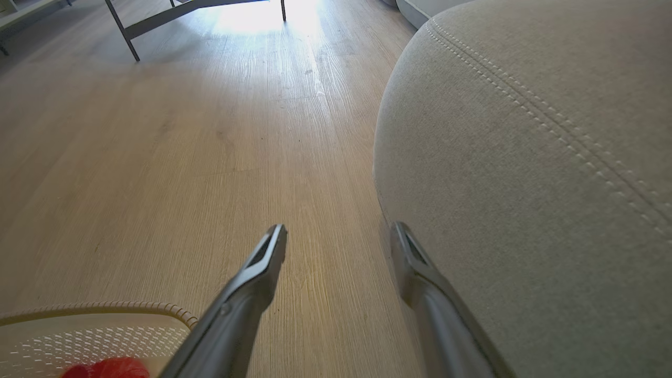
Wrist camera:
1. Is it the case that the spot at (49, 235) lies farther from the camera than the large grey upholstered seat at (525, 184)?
yep
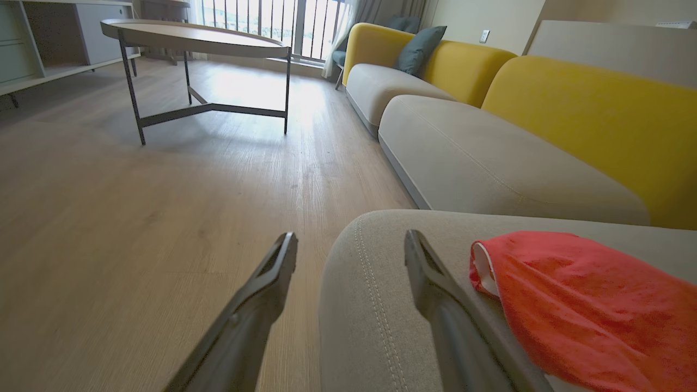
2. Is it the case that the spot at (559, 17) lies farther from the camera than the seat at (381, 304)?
yep
